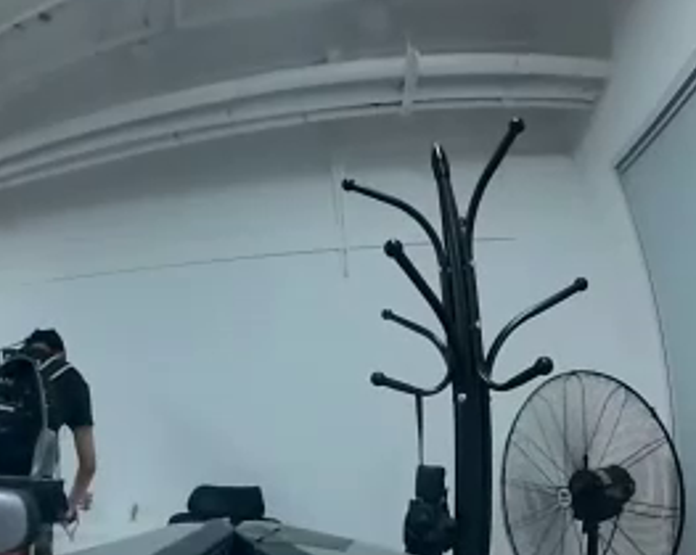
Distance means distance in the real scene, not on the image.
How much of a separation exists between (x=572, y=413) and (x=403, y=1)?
2202 millimetres

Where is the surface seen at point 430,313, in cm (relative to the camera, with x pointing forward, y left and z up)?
(191.6, -38.5, -16.3)

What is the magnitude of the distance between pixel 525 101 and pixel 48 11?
2811mm

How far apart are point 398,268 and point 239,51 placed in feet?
5.14

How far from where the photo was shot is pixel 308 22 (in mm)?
2132

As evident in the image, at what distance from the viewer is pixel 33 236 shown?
6.829 feet

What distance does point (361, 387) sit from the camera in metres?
1.78

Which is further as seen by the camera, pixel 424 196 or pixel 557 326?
pixel 424 196

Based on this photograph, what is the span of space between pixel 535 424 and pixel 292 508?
41.08 inches

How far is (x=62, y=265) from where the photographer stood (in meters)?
2.00

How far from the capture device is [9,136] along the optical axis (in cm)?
214.1

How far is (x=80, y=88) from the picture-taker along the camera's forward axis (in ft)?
6.80

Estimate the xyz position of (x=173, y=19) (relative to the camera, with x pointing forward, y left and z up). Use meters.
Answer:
(1.824, 0.849, 1.415)

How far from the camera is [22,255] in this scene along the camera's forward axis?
2.03 meters

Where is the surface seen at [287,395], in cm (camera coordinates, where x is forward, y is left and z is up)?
(175.8, 26.4, -53.6)

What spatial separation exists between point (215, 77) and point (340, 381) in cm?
192.8

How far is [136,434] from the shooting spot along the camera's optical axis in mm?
1652

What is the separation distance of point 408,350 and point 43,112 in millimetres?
2740

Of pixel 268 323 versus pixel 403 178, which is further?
pixel 403 178

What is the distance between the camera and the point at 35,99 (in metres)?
2.02

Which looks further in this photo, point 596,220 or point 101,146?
point 596,220
